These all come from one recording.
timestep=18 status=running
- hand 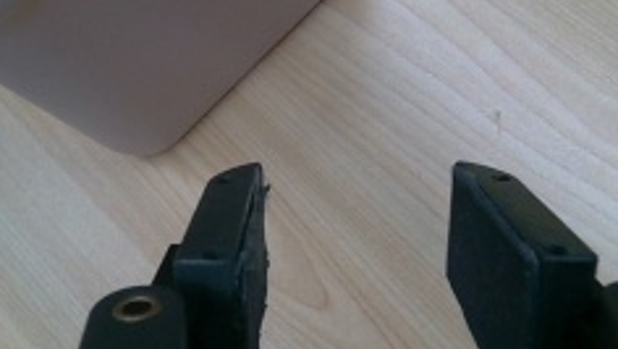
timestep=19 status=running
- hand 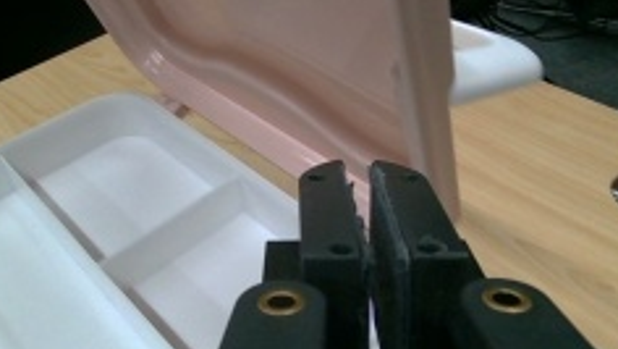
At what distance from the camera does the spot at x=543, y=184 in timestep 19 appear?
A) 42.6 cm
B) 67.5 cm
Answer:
A
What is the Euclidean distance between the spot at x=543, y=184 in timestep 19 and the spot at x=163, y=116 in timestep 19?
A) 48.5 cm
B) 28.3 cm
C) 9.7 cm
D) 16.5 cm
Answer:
B
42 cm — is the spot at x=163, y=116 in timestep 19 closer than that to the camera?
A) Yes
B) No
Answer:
A
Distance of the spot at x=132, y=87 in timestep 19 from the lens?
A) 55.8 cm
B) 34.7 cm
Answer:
A
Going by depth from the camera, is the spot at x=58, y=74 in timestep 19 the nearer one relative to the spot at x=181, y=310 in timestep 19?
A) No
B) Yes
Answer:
A
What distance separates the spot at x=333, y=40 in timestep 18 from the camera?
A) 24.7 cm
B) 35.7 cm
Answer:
A
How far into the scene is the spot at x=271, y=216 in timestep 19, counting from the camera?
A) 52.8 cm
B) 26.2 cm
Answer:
B
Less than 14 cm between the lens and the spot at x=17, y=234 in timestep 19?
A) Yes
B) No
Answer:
B
